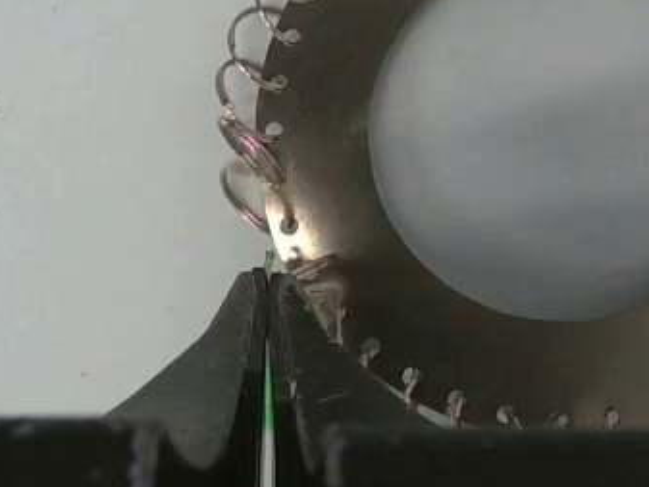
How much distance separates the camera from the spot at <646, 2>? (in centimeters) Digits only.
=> 17.9
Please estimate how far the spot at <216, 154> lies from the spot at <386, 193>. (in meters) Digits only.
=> 0.044
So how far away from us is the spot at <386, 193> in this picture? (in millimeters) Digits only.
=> 188
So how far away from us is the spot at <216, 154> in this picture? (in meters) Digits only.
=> 0.192
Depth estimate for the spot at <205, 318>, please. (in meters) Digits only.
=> 0.196
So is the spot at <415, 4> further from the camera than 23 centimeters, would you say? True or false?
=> False
